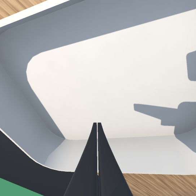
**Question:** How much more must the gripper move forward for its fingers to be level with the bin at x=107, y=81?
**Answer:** About 6.8 cm, forward only.

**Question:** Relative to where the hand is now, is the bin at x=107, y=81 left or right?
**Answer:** right

